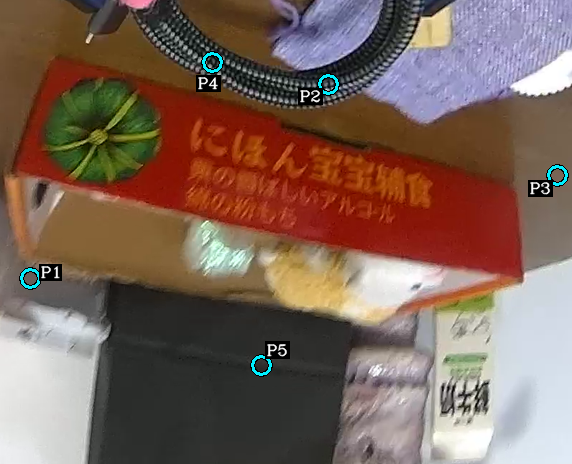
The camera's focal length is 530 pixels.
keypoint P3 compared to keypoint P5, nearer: keypoint P3
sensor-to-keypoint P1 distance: 456 mm
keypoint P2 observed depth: 151 mm
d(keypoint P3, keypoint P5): 334 mm
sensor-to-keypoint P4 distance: 148 mm
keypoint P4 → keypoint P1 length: 387 mm
